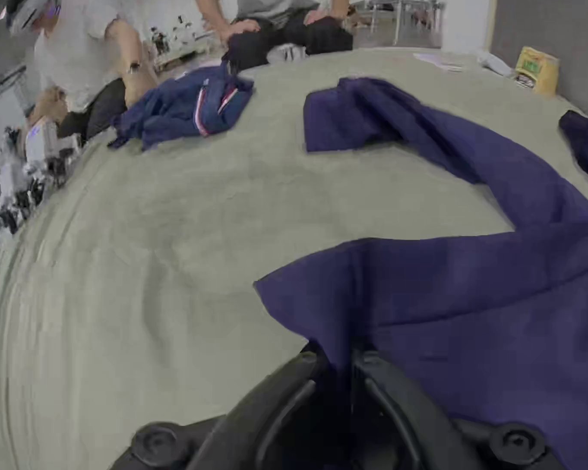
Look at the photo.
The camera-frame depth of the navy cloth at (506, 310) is 99 mm.
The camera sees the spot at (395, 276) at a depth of 121 mm.
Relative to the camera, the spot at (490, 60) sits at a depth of 395 mm.
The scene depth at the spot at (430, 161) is 189 mm.
